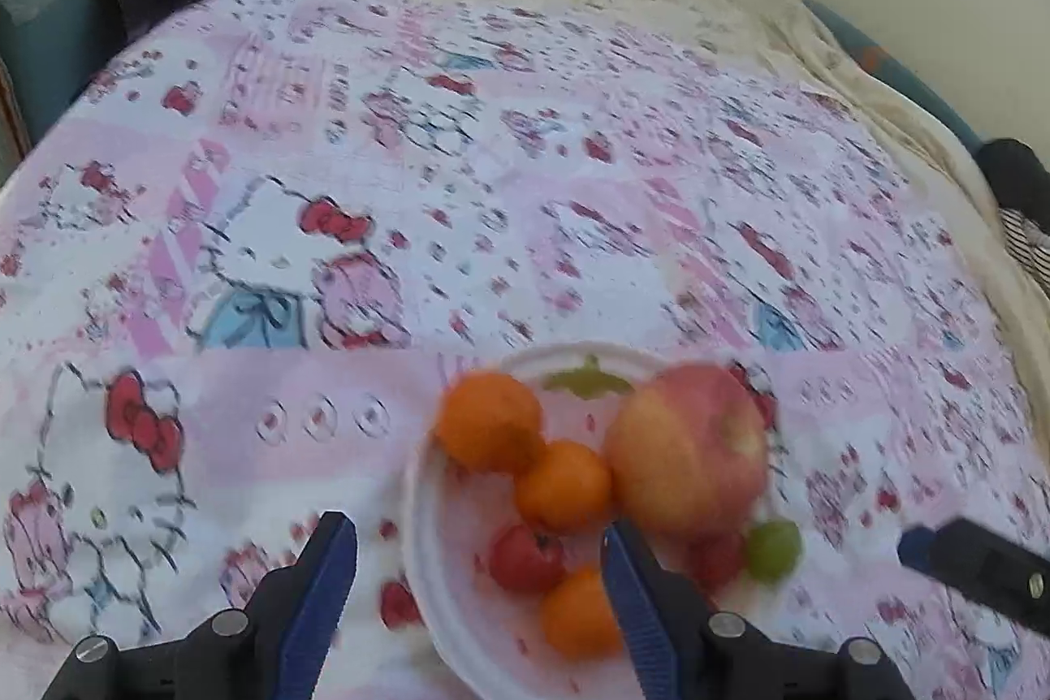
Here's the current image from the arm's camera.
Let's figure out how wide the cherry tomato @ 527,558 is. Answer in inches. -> 1.3 inches.
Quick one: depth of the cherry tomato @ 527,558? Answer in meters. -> 0.189 meters.
